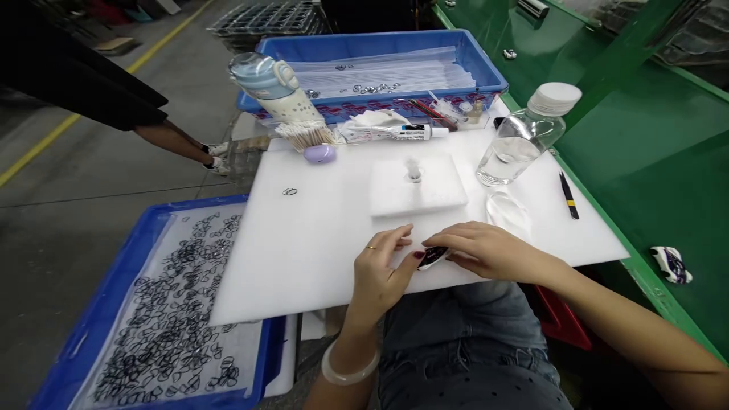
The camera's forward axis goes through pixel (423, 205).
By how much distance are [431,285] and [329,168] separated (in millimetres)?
322

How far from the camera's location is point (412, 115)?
0.424 meters

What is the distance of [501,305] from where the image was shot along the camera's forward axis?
0.347 metres

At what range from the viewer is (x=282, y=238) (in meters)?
0.283

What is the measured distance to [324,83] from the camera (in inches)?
19.27

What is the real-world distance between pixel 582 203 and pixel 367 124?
0.449m

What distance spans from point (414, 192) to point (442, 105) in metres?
0.264

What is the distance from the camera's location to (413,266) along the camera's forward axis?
0.674 feet

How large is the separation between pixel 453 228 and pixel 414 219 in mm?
82

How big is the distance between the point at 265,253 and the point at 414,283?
22.8 centimetres

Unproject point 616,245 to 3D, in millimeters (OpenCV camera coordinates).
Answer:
(298, 82, 279)

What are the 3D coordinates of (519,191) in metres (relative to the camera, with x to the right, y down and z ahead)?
(0.168, -0.032, 0.318)

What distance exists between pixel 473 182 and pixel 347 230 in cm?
24.3

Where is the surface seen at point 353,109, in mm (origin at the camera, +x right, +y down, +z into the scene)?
(-149, -270, 385)

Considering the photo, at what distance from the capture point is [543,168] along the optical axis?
0.348 m

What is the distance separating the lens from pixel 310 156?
343 millimetres

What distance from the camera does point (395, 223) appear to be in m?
0.294

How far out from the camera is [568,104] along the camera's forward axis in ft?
0.559
